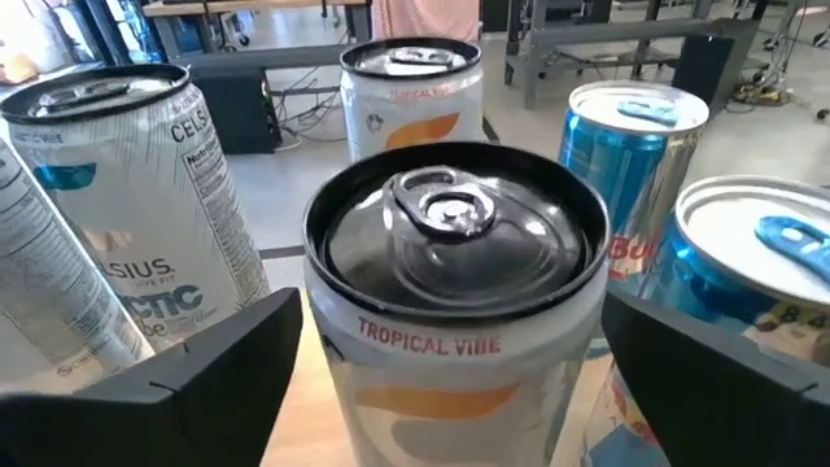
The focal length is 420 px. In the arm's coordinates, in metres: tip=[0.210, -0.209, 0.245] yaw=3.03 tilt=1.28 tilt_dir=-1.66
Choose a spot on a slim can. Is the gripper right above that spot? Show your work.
Slim can: at (73, 341)
Spot straight below the gripper: (463, 305)
Error right in the picture ≈ -0.171 m
Error up in the picture ≈ 0.042 m, ignoring height (the point only appears below the landing spot because of the viewpoint)
Picture right, in the arm's axes = (cos(yaw), sin(yaw)) = (cos(3.03), sin(3.03)) = (-0.994, 0.111)
Picture up, in the arm's axes = (-sin(yaw), cos(yaw)) = (-0.111, -0.994)
Move = error right × picture right + error up × picture up = -0.171 × (-0.994, 0.111) + 0.042 × (-0.111, -0.994) = (0.165, -0.061) m
Goal = tip + move = (0.210, -0.209) + (0.165, -0.061) = (0.375, -0.270) m
Length of the move = √(0.165² + (-0.061)²) = 0.176 m
Lined up (within 0.02 m)? 0.176 ≥ 0.02, so no
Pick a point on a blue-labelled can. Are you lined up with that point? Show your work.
Blue-labelled can: at (636, 121)
Spot straight below the gripper: (463, 305)
Error right in the picture ≈ 0.073 m
Error up in the picture ≈ 0.079 m
Picture right, in the arm's axes = (cos(yaw), sin(yaw)) = (cos(3.03), sin(3.03)) = (-0.994, 0.111)
Picture up, in the arm's axes = (-sin(yaw), cos(yaw)) = (-0.111, -0.994)
Move = error right × picture right + error up × picture up = 0.073 × (-0.994, 0.111) + 0.079 × (-0.111, -0.994) = (-0.081, -0.070) m
Goal = tip + move = (0.210, -0.209) + (-0.081, -0.070) = (0.129, -0.279) m
Length of the move = √((-0.081)² + (-0.070)²) = 0.107 m
Lined up (within 0.02 m)? 0.107 ≥ 0.02, so no
